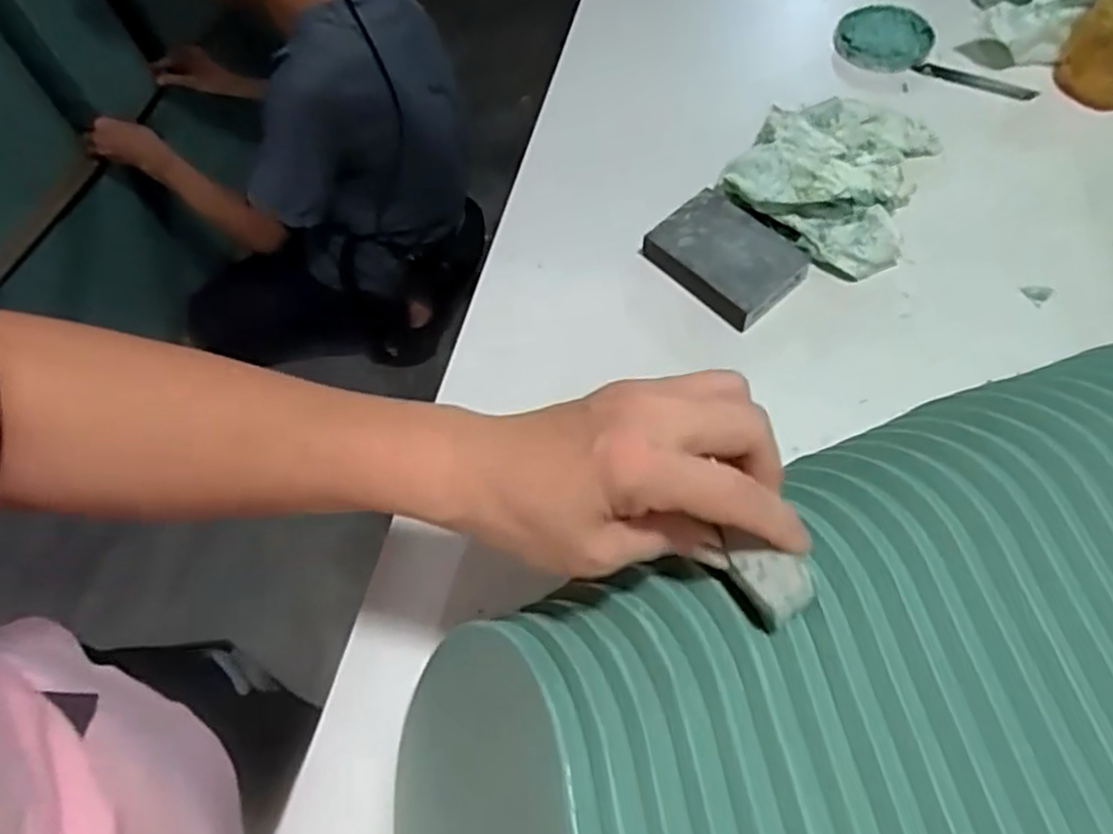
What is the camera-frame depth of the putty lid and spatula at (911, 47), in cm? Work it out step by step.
Opposite edges: (835, 50), (1038, 92)
Physical size parallel to the image plane ~ 18.6 cm
Size in pixels = sqrt((1038 - 835)**2 + (92 - 50)**2) = 207 px
Focal length ~ 740 px
Depth = focal length * physical size / size in pixels = 740 * 18.6 / 207 = 66.5 cm
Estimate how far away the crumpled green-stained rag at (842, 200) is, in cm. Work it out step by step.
Opposite edges: (725, 164), (900, 252)
Physical size parallel to the image plane ~ 14.9 cm
Size in pixels = sqrt((900 - 725)**2 + (252 - 164)**2) = 196 px
Depth = focal length * physical size / size in pixels = 740 * 14.9 / 196 = 56.3 cm
